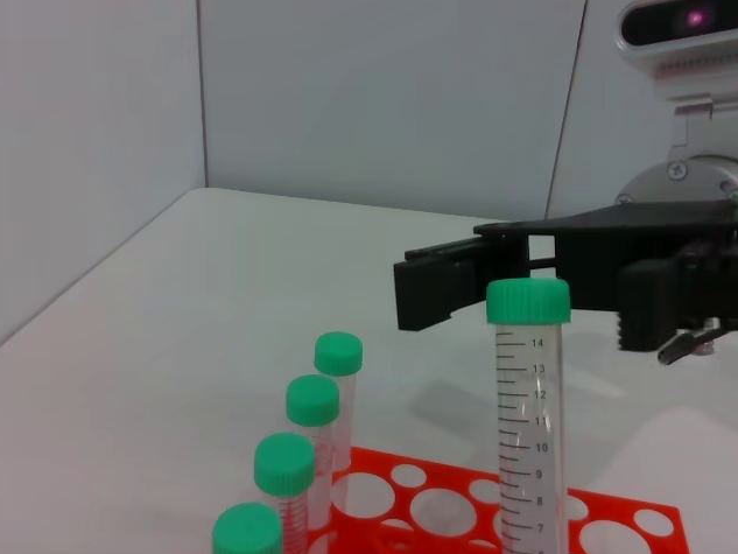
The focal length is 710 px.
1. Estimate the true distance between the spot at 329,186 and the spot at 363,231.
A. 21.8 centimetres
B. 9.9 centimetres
B
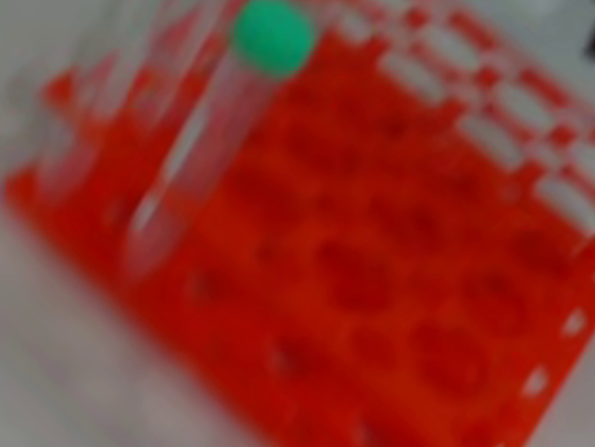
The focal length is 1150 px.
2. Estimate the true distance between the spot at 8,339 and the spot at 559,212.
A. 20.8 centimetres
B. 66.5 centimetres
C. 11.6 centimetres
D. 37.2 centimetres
A
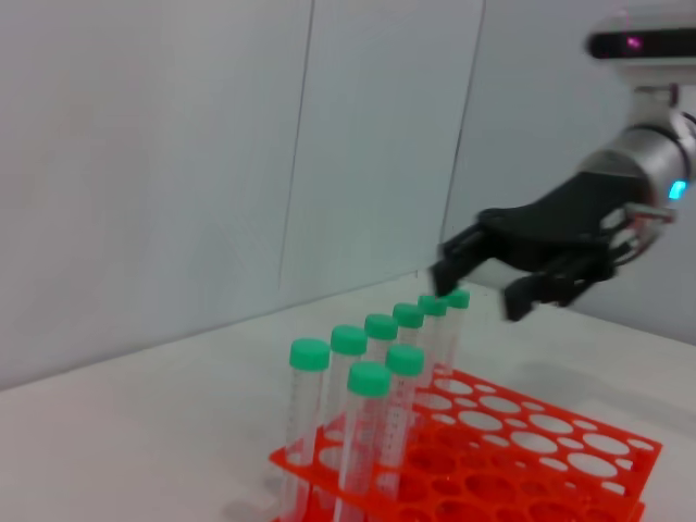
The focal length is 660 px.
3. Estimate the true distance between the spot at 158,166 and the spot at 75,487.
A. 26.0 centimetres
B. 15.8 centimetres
A
